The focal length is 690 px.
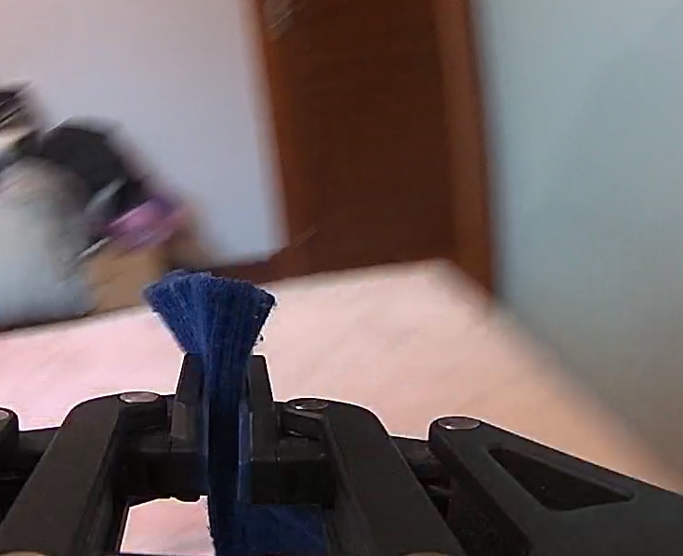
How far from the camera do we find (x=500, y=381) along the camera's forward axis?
498 mm

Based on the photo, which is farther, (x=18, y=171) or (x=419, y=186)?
(x=419, y=186)

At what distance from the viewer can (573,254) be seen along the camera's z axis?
3.567ft

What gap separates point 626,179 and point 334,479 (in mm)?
903

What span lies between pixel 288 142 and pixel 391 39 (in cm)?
51.7

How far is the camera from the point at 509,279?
1371 mm

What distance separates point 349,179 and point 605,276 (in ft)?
5.06

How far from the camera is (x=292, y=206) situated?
242.9 cm

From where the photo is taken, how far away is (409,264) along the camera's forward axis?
2590 millimetres

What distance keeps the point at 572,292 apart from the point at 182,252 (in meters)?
1.48

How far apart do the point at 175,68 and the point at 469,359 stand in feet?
6.51

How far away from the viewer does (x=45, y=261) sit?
6.082 feet

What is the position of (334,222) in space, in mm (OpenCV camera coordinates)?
(-23, -197, 2481)

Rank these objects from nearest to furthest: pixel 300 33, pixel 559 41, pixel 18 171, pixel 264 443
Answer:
pixel 264 443, pixel 559 41, pixel 18 171, pixel 300 33

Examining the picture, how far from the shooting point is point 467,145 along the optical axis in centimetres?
137.7

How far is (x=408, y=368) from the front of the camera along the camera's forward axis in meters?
0.54

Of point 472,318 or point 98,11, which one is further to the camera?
point 98,11

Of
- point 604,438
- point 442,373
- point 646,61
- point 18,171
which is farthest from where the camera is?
point 18,171

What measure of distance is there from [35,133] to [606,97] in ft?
6.00

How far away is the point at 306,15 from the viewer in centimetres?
224.0

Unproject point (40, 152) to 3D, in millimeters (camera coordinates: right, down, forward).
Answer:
(-999, -412, 2128)

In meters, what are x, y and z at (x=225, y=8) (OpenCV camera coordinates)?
(-0.384, -0.920, 2.223)

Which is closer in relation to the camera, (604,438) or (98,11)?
(604,438)
